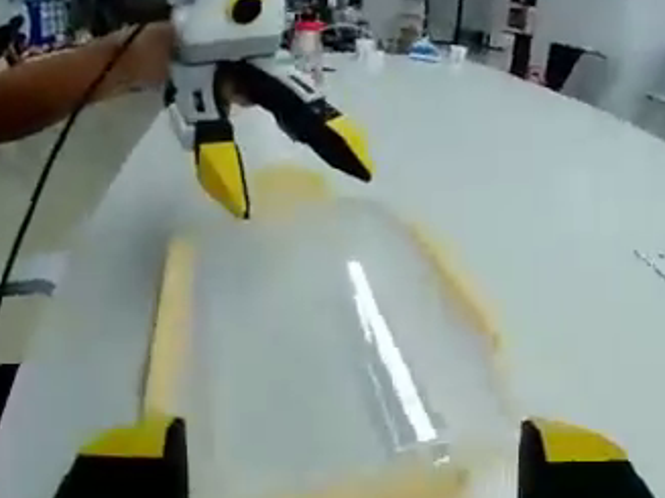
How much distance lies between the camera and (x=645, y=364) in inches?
9.62

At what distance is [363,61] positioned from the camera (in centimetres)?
144.2

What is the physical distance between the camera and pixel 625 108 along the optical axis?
2226 millimetres

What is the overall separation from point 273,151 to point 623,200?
1.648ft

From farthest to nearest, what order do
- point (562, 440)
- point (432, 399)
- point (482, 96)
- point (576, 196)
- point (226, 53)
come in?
1. point (482, 96)
2. point (576, 196)
3. point (226, 53)
4. point (432, 399)
5. point (562, 440)

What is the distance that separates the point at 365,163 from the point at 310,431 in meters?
0.164

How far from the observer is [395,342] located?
280 millimetres

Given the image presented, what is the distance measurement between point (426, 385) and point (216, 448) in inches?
5.04

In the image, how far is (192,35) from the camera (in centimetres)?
24.8

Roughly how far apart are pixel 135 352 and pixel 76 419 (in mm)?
66

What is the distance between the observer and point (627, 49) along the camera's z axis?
203.9 centimetres

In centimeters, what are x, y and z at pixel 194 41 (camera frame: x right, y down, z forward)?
(-9.3, -13.6, 25.1)

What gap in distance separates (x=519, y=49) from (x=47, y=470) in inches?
155.72

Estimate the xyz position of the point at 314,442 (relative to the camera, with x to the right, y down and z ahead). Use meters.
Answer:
(-0.011, 0.103, 0.214)

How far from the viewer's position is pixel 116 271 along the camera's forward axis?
1.124 ft

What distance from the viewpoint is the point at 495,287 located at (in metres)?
0.330

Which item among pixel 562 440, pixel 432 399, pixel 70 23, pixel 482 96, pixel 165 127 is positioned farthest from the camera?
pixel 70 23

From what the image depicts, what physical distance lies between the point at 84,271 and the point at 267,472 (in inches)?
10.04

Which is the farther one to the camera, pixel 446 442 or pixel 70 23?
pixel 70 23

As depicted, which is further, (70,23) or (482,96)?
(70,23)

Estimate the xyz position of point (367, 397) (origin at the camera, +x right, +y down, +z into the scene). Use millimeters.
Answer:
(20, 87, 241)

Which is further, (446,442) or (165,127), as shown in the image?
(165,127)

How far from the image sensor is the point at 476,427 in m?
0.218
